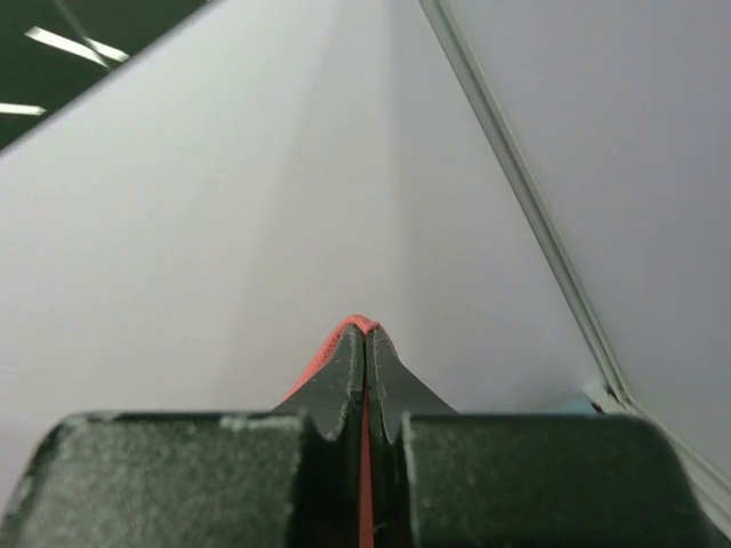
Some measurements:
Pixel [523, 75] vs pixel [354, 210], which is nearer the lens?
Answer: pixel [523, 75]
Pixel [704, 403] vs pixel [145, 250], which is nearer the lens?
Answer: pixel [704, 403]
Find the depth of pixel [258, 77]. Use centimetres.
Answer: Estimated at 67 cm.
